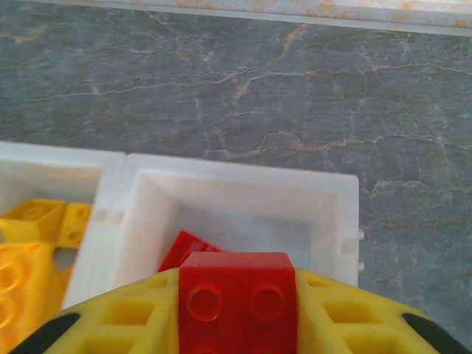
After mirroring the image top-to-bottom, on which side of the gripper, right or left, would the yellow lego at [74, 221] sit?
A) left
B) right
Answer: A
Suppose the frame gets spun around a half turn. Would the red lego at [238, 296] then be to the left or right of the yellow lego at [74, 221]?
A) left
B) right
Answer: A
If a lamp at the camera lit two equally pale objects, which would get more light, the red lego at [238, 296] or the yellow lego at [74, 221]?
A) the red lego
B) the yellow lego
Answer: A
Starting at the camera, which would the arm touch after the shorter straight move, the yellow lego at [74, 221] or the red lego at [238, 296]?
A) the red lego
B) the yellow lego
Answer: A
